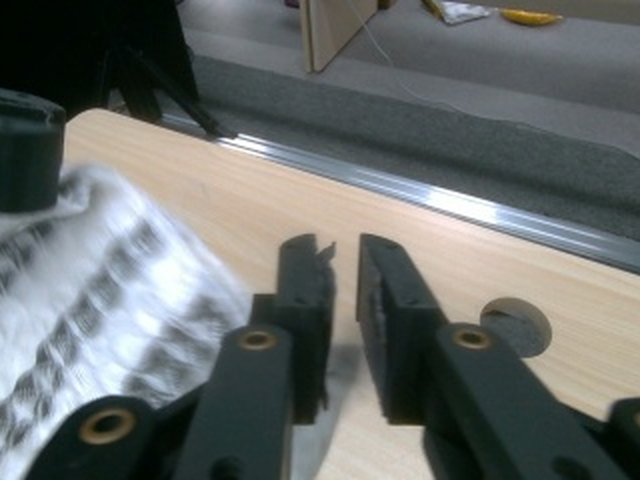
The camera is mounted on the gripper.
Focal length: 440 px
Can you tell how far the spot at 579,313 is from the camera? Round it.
About 13 in
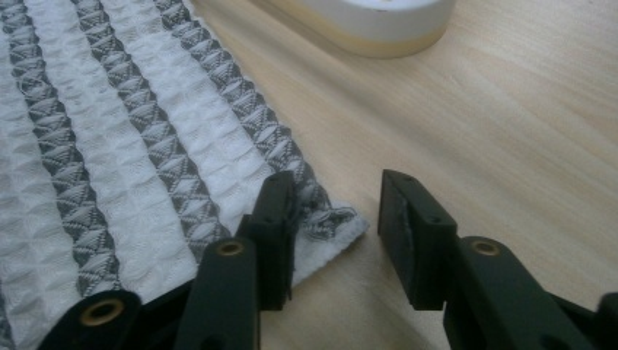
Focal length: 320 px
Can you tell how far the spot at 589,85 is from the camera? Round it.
About 5 in
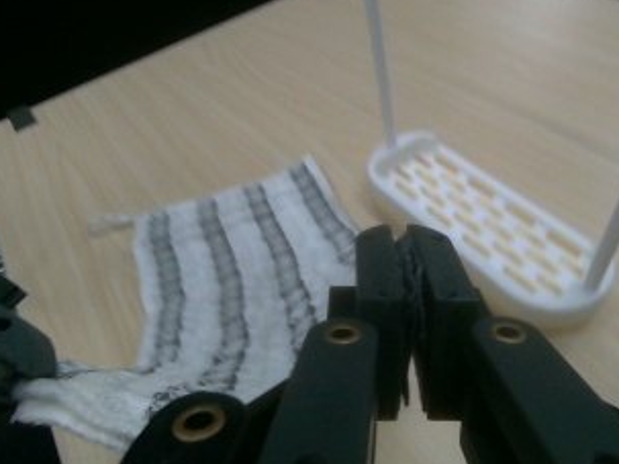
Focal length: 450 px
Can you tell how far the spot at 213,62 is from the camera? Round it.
About 19 in
